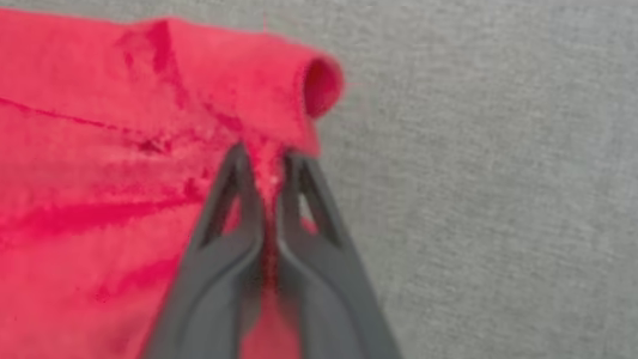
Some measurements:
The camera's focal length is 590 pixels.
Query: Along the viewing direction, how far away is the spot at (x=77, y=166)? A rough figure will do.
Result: 18 centimeters
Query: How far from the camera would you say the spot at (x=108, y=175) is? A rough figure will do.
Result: 18 centimeters
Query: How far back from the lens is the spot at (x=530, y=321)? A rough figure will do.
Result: 21 centimeters
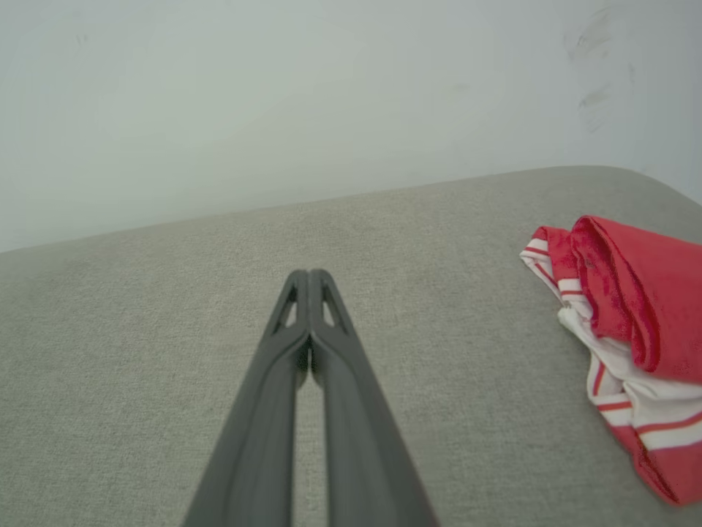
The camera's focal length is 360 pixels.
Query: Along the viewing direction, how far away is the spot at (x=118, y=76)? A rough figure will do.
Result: 51 centimeters
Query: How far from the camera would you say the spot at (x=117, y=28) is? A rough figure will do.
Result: 48 centimeters
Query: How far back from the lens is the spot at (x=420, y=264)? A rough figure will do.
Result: 33 centimeters
